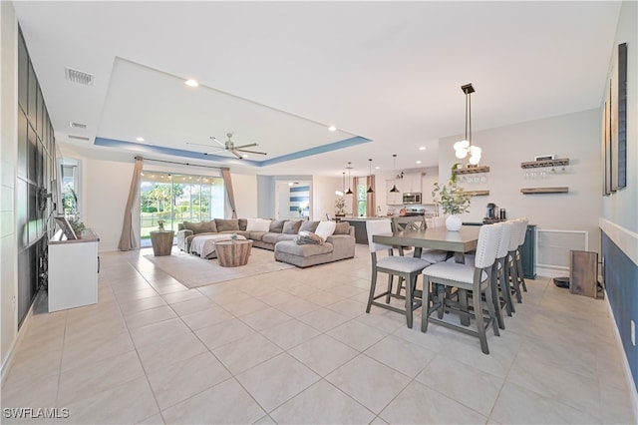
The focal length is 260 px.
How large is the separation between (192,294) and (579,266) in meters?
5.19

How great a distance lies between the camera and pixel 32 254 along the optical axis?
120 inches

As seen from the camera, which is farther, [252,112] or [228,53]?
[252,112]

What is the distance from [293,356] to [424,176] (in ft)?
29.4

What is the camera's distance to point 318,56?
2625mm

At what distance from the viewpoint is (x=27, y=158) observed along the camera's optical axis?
2.72 meters

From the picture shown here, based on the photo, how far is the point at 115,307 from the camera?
307 centimetres

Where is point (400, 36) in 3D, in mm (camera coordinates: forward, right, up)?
(2314, 714, 1547)

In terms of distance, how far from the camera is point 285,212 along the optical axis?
40.4ft

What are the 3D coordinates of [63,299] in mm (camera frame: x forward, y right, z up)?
(3002, -2916, -995)

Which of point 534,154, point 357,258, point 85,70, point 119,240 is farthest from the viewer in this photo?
point 119,240

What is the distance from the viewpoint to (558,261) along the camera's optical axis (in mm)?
4238

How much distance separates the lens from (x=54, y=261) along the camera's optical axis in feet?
9.69

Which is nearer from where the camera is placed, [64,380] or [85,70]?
[64,380]

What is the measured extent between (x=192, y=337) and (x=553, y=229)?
17.7 ft

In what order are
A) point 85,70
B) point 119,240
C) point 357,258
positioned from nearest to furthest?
point 85,70 < point 357,258 < point 119,240

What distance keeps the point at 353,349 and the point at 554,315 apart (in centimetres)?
233

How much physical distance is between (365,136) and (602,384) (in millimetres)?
4718

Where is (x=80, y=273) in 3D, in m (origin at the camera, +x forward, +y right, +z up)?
(3.11, -2.82, -0.72)

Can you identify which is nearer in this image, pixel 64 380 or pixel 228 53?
pixel 64 380

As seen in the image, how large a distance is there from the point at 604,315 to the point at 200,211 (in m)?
9.60

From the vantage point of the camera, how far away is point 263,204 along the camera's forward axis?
430 inches

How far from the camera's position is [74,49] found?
100.0 inches
